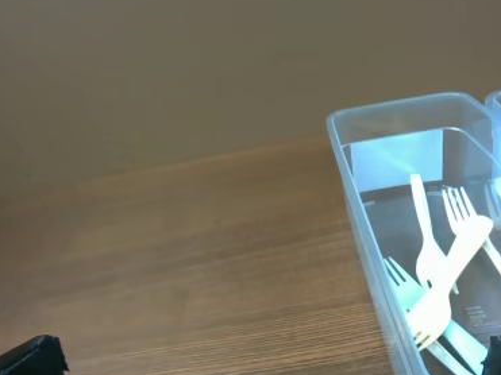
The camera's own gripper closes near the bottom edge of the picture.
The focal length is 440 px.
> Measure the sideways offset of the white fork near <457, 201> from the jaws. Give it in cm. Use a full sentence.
Relative to the jaws, the side-to-side position of the white fork near <457, 201> is 17.0 centimetres to the right.
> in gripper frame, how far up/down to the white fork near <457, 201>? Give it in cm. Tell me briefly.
The gripper should go 10.9 centimetres down.
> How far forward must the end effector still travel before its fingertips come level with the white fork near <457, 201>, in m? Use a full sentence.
Moving straight along its axis, the tool tip reaches the level of the white fork near <457, 201> after 0.302 metres.
